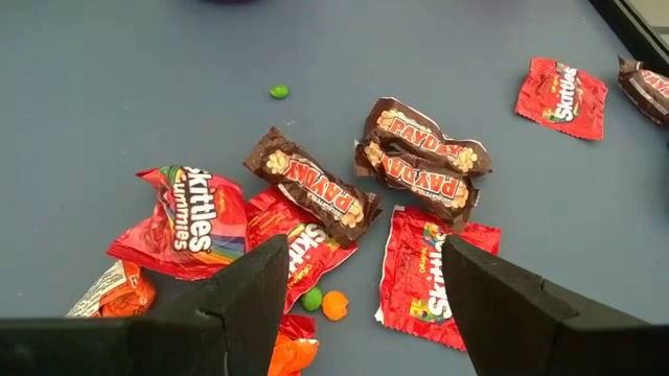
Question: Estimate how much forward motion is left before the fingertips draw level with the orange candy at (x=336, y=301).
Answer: Approx. 2.7 inches.

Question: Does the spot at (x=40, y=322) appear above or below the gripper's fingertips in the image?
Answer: Below.

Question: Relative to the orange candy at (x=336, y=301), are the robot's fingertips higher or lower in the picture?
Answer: Higher.

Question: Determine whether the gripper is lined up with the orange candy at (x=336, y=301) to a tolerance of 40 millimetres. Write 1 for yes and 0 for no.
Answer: 0

